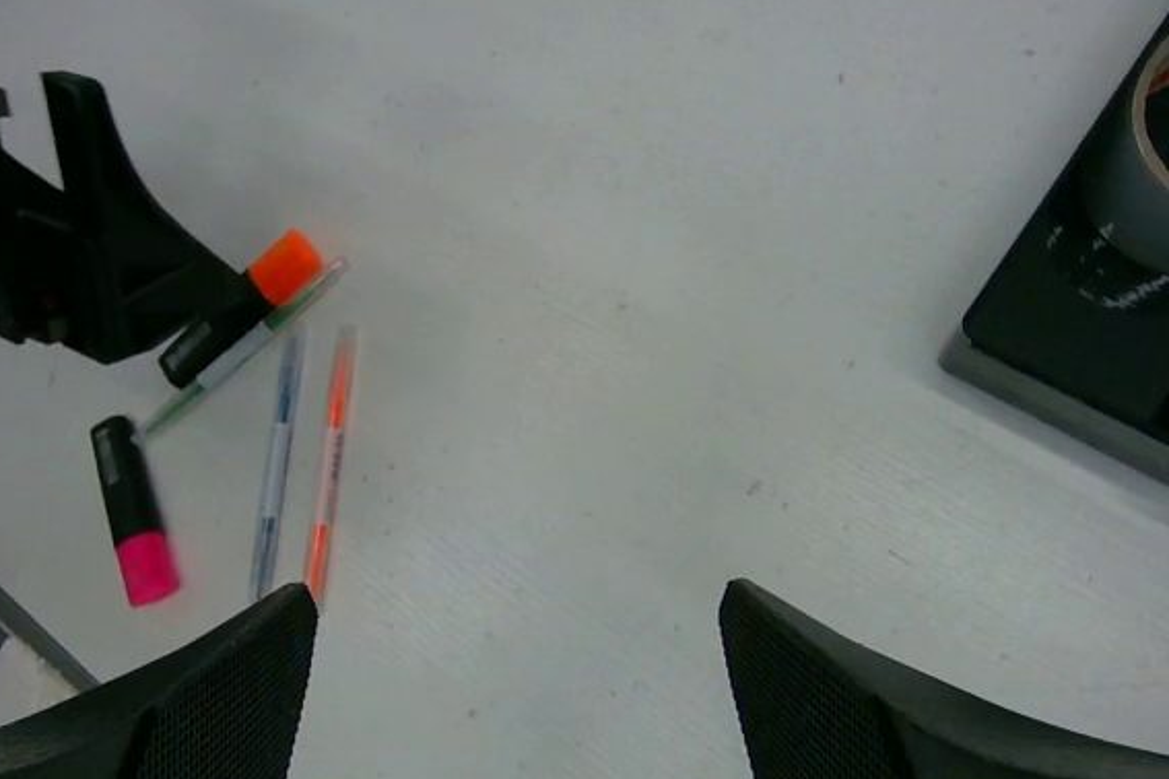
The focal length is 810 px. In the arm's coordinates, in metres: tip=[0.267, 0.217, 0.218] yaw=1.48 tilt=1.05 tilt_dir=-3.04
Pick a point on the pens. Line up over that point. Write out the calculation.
Pens: at (326, 460)
Going straight down, the gripper lands at: (679, 590)
Error right in the image: about -0.168 m
Error up in the image: about 0.062 m
Image right, in the arm's axes = (cos(yaw), sin(yaw)) = (cos(1.48), sin(1.48)) = (0.091, 0.996)
Image up, in the arm's axes = (-sin(yaw), cos(yaw)) = (-0.996, 0.091)
Move = error right * image right + error up * image up = -0.168 * (0.091, 0.996) + 0.062 * (-0.996, 0.091) = (-0.077, -0.162) m
New position = tip + move = (0.267, 0.217) + (-0.077, -0.162) = (0.190, 0.055) m
Length of the move = sqrt((-0.077)^2 + (-0.162)^2) = 0.179 m
Lined up to begin with (within 0.02 m)? 0.179 >= 0.02, so no
